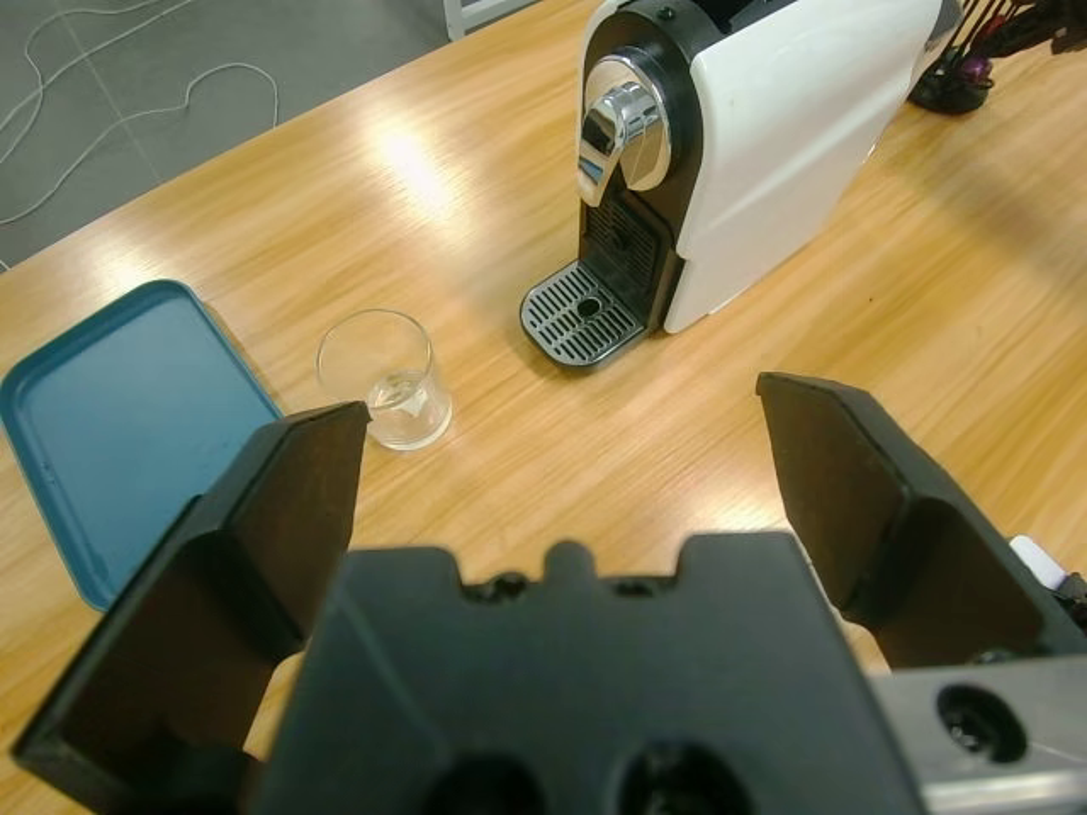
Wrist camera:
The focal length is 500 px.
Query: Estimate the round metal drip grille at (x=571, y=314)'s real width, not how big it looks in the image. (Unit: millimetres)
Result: About 82 millimetres.
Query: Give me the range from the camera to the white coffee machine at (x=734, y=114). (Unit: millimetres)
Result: 236 millimetres.
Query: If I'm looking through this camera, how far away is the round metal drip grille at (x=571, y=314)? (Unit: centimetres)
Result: Around 39.5 centimetres.
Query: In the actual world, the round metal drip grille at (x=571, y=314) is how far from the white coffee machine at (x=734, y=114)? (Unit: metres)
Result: Somewhere around 0.182 metres.
